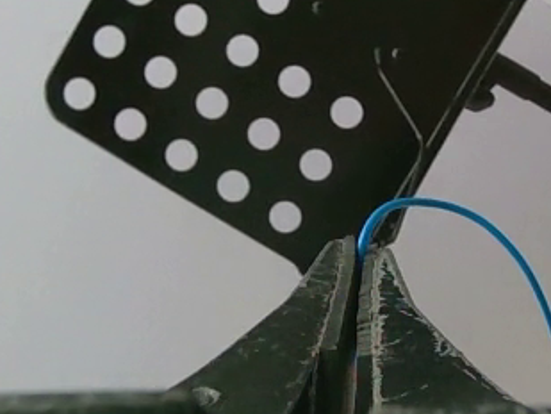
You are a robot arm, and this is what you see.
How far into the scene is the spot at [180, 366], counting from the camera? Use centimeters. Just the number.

64.9

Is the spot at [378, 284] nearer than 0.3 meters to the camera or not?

yes

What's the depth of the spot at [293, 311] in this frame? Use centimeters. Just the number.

10.8

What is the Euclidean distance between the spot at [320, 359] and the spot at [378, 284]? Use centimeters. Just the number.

3.2

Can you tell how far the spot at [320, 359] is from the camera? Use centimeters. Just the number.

8.9

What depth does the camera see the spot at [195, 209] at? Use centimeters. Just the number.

68.2

